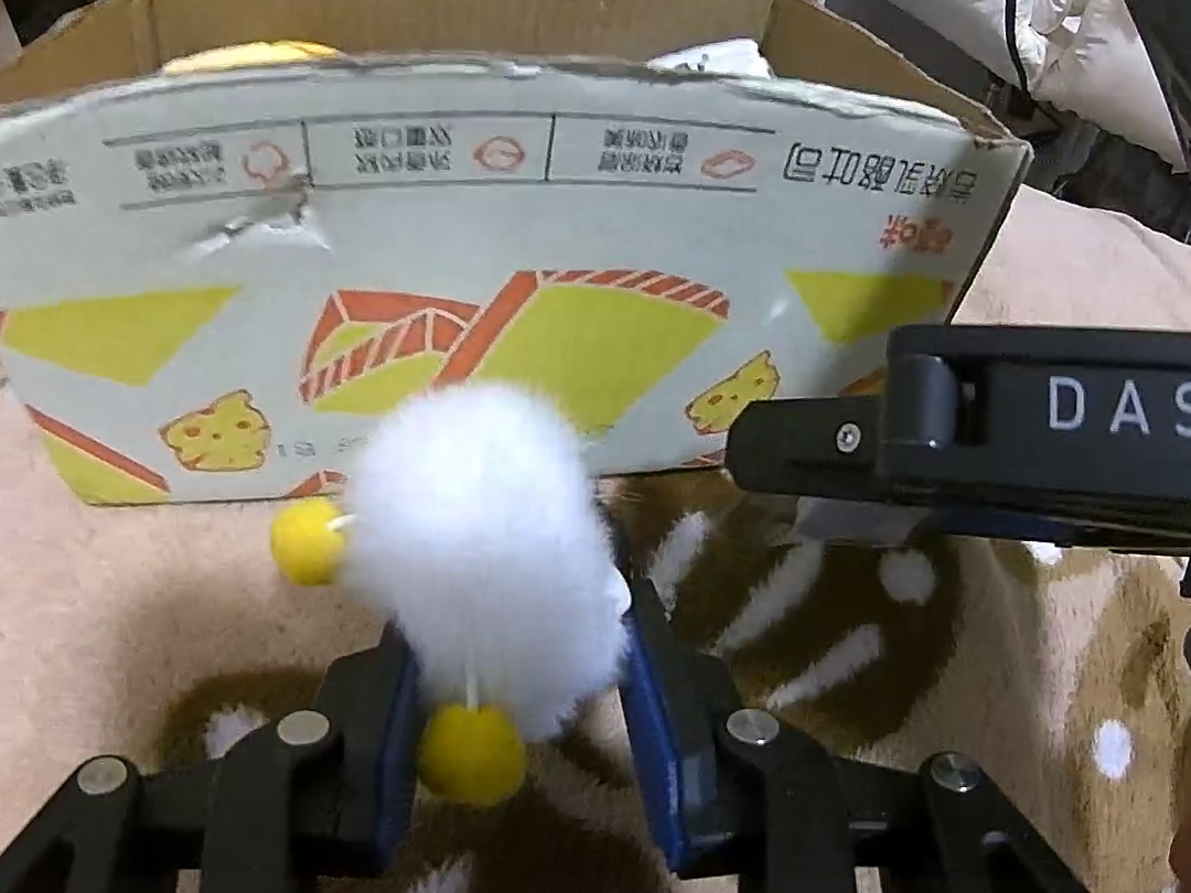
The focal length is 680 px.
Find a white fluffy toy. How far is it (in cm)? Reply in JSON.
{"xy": [471, 529], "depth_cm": 9.1}
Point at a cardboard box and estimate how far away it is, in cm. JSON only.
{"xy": [214, 275], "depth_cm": 11.3}
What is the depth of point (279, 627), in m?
0.149
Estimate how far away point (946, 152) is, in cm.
11.9
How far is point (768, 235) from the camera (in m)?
0.129
